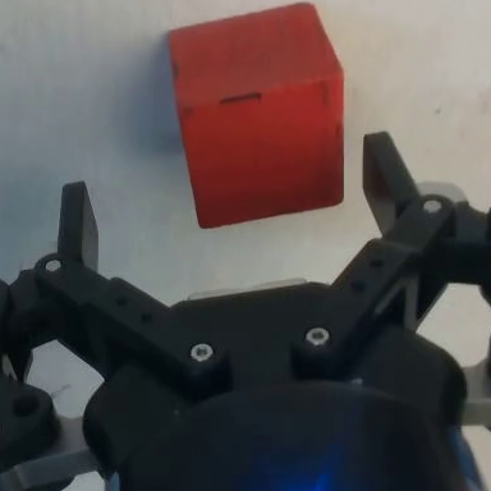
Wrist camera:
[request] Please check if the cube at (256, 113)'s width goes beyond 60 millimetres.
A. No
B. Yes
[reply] A
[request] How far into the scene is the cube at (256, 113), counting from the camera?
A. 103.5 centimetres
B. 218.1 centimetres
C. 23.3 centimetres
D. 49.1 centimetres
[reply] C
